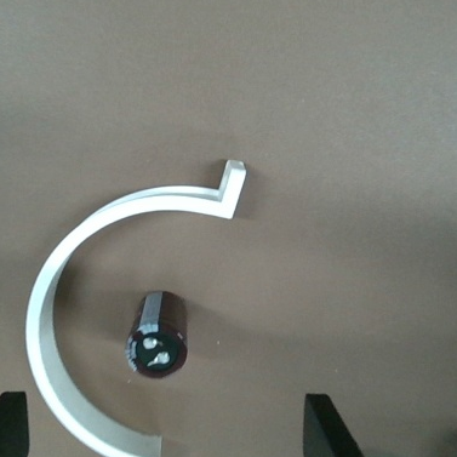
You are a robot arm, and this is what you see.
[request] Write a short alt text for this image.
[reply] A curved white piece and a small dark cylinder lie on a plain brown surface, with dark gripper tips at the bottom edge.
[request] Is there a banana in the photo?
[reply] No, there isn't.
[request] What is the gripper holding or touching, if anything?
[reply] Nothing.
[request] How far do the fingertips need to slide left or right to match up with the capacitor at pixel (156, 336)? Answer in a sentence.
[reply] It's 8 millimetres left.
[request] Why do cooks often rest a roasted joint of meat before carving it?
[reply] To help it keep its juices.
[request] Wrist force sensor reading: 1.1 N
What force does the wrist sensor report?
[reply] 1.1 N
